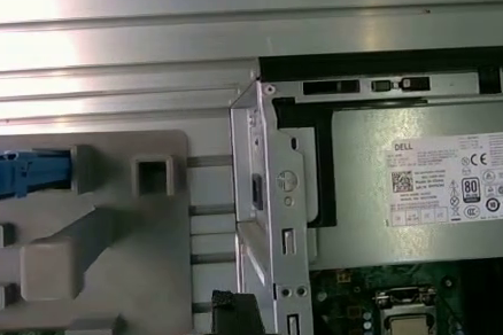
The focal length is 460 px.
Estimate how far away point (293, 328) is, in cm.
19.9
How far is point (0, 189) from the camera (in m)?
0.210
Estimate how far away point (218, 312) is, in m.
0.147
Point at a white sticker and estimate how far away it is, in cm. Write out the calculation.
Location: (462, 178)
Opposite edges: (460, 135), (466, 222)
Apparent size = sqrt((466 - 460)^2 + (222 - 135)^2) = 87 px
Real size ≈ 4.2 cm
Depth = focal length * real size / apparent size = 460 * 4.2 / 87 = 22.2 cm
